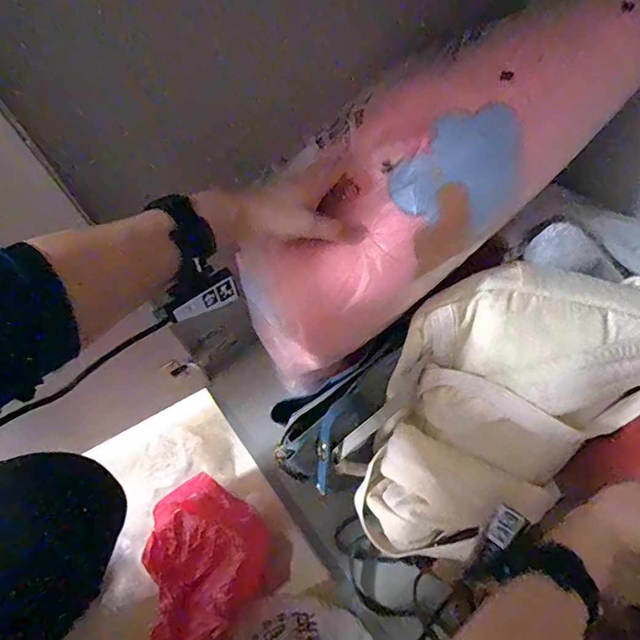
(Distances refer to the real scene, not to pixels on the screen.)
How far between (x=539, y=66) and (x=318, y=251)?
27.5 cm

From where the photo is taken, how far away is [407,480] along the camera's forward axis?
0.55 metres

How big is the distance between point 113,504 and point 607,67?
2.213 feet

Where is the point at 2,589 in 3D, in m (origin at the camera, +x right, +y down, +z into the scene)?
(-0.293, 0.249, 0.432)

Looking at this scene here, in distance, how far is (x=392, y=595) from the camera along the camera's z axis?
61.0 centimetres

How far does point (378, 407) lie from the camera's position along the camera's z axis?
0.56 meters

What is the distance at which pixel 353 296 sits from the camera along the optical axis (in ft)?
1.56

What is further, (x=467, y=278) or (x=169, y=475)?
(x=169, y=475)

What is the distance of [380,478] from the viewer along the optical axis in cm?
57.2

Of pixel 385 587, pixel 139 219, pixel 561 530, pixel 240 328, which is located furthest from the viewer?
pixel 240 328

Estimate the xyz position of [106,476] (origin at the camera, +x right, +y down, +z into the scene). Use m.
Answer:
(-0.216, 0.158, 0.476)

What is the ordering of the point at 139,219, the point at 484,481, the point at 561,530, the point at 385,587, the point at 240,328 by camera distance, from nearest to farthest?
the point at 139,219 → the point at 561,530 → the point at 484,481 → the point at 385,587 → the point at 240,328

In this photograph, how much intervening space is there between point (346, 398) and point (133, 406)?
0.36m

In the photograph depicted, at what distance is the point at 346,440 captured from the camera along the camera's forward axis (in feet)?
1.83

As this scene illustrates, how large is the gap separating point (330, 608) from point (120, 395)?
43.7 centimetres

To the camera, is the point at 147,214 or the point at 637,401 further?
the point at 637,401

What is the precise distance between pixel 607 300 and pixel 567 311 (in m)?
0.06

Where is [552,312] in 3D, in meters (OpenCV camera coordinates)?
(0.269, -0.009, 0.543)

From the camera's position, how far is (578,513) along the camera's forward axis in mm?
451

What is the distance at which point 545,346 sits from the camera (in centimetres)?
53.4

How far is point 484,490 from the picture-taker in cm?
53.0

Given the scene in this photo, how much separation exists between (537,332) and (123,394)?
0.57 m

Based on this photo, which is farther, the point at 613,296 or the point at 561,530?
the point at 613,296
